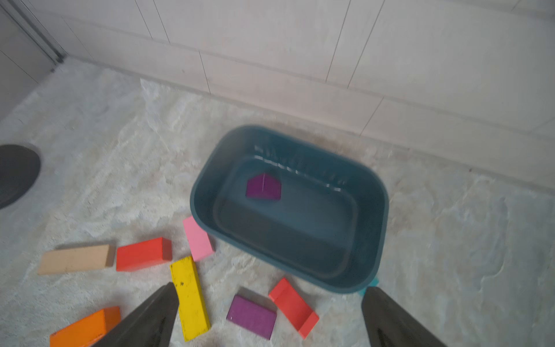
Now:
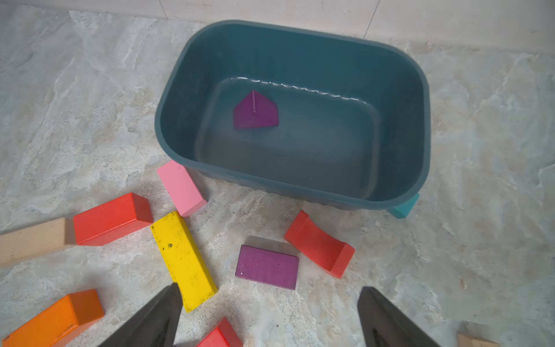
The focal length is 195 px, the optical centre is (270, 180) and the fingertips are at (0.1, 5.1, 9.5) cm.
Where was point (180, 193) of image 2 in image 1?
[196, 243]
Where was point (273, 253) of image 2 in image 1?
[257, 306]
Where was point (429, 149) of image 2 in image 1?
[380, 252]
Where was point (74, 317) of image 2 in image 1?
[103, 328]
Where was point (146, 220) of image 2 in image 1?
[167, 259]
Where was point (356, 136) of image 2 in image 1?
[337, 221]
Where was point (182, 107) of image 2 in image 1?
[211, 180]
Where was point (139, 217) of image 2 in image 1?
[163, 257]
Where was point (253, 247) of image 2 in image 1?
[243, 297]
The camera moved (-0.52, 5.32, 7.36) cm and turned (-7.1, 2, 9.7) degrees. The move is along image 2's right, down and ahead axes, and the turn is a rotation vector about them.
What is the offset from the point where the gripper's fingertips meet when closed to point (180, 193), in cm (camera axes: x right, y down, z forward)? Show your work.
In image 1: (196, 243)
Lens distortion: small, but non-square pixels can throw off triangulation
Estimated depth ≈ 21.4 cm
Right of the camera = (x − centre x) × depth / focal length = (180 − 270) × 21.4 / 195 = -9.9 cm
Down from the camera = (y − centre y) × depth / focal length = (193 − 180) × 21.4 / 195 = 1.4 cm
Offset = (right, down, depth) − fingertips = (-9.9, 1.4, 21.4) − (0.1, 5.1, 9.5) = (-10.0, -3.7, 11.9) cm
Between the fingers? no
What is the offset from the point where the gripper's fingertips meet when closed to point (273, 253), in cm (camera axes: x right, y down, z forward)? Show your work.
In image 1: (257, 306)
Lens distortion: small, but non-square pixels can throw off triangulation
Estimated depth ≈ 19.6 cm
Right of the camera ≈ 0.3 cm
Down from the camera ≈ 6.8 cm
Offset = (right, down, depth) − fingertips = (0.3, 6.8, 19.6) − (0.1, 5.1, 9.5) = (0.2, 1.7, 10.1) cm
Between the fingers? no
